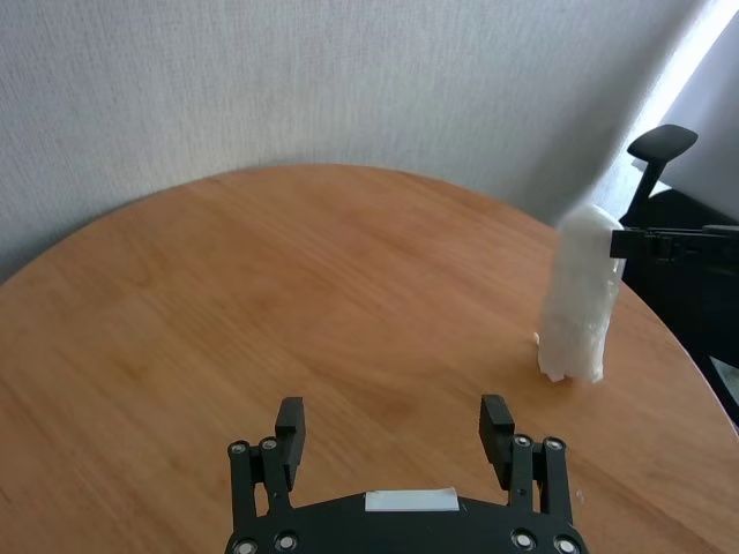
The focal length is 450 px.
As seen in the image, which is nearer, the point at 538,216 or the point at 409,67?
the point at 409,67

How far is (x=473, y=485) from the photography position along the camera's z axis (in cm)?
29.4

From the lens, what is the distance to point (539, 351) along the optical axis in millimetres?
357

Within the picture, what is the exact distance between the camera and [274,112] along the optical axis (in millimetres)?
511

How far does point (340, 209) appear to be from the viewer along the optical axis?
487 mm

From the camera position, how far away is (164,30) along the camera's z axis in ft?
1.290

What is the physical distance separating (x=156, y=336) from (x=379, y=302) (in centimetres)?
18.3

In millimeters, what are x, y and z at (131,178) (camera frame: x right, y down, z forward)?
(-236, -105, 456)

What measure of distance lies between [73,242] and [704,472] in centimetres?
54.5

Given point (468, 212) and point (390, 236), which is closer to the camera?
point (390, 236)

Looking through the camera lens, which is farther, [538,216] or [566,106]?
[538,216]

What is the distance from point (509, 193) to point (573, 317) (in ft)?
2.323

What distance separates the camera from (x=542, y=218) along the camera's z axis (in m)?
1.171

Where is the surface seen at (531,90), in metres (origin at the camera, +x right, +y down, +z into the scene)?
(0.292, -0.333, 0.783)

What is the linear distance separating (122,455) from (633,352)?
1.304ft

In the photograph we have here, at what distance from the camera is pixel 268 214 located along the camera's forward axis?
0.472 meters

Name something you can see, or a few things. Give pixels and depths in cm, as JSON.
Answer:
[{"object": "small white label", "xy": [408, 500], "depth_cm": 11.3}]

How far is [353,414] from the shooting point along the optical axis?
322mm
